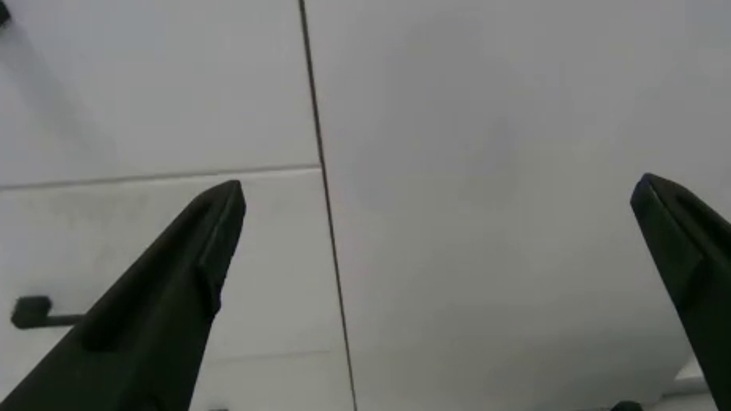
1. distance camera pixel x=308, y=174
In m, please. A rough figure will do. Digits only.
0.34
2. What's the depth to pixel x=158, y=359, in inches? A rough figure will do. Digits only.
3
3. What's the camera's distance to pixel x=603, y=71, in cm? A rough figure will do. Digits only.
30
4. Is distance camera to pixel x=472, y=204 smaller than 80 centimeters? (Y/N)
Y
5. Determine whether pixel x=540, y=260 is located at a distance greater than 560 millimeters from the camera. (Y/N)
N
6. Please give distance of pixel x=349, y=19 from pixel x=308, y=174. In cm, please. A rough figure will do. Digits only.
10
